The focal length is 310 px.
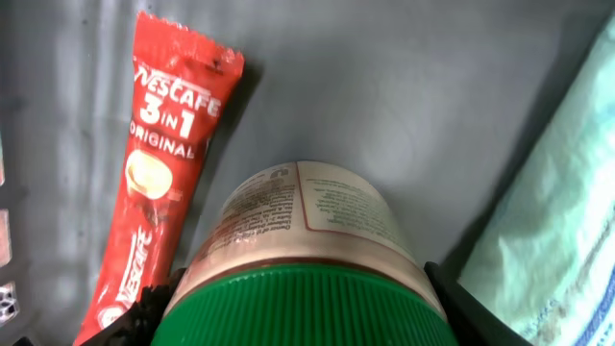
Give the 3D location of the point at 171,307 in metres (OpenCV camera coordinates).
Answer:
(-0.030, 0.029, 0.067)

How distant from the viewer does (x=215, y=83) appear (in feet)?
0.355

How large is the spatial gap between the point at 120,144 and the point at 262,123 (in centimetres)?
6.1

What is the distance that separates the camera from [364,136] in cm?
11.9

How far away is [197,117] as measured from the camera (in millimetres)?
111

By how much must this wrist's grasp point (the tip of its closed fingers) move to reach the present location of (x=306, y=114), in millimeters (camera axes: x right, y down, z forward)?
(0, -56, 23)

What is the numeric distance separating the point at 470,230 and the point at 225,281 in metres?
0.108

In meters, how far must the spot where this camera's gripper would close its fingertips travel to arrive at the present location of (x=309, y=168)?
0.038

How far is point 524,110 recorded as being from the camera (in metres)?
0.111

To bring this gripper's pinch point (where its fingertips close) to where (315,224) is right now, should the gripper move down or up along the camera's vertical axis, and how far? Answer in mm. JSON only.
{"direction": "up", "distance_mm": 22}

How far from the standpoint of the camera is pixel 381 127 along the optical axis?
0.386 ft

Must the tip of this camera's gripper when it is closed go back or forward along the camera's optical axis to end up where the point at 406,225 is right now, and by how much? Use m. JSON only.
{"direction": "forward", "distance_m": 0.036}

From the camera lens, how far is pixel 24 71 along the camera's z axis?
0.113 metres

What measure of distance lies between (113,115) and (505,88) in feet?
0.488

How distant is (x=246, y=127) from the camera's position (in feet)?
0.400

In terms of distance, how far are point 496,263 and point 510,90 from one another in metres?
0.066

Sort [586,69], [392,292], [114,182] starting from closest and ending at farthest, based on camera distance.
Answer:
1. [392,292]
2. [586,69]
3. [114,182]

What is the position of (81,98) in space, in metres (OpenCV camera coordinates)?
(-0.090, -0.030, 0.122)

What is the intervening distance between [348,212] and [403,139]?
5.1 cm

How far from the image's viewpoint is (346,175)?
0.114 metres

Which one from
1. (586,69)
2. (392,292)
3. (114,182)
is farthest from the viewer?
(114,182)

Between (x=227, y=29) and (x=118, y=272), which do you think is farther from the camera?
(x=118, y=272)

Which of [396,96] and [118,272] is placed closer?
[396,96]

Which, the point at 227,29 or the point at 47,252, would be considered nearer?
the point at 227,29

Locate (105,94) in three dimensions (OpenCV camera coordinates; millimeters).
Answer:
(-80, -31, 122)

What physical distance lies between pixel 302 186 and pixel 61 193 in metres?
0.114

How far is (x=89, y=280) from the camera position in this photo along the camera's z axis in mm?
148
